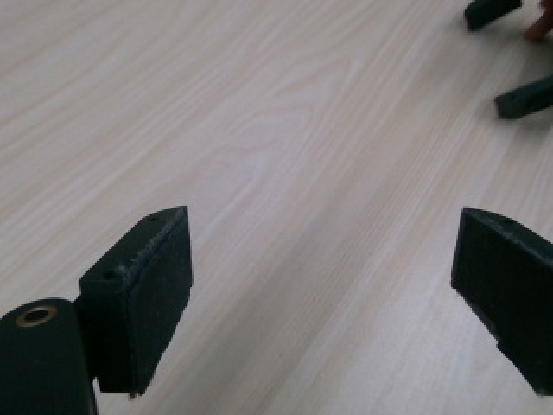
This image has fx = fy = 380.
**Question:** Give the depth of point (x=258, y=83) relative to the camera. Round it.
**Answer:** around 0.26 m

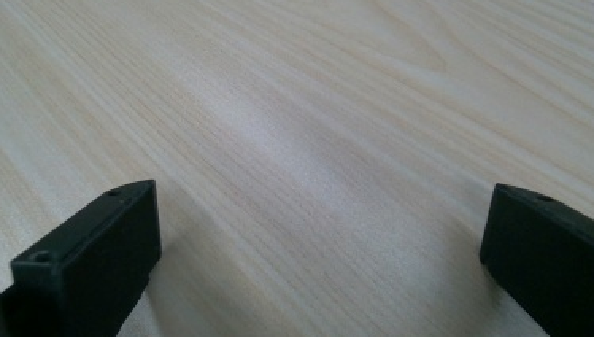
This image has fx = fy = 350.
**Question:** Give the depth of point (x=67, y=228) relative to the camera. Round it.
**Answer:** around 0.06 m

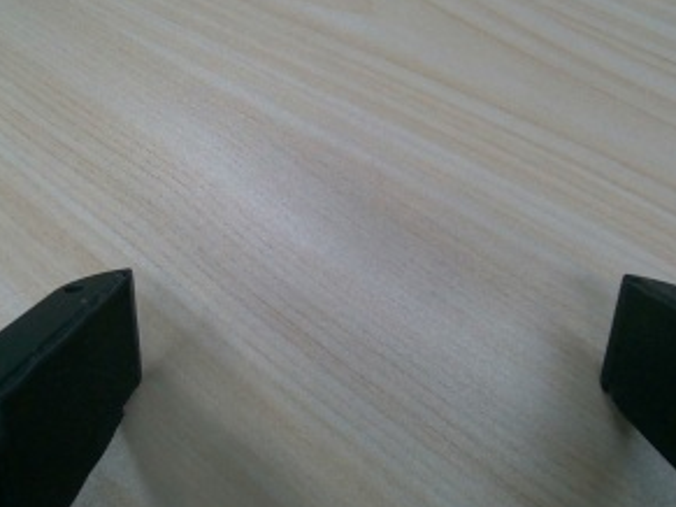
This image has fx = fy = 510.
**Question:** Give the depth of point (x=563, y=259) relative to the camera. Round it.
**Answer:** around 0.11 m

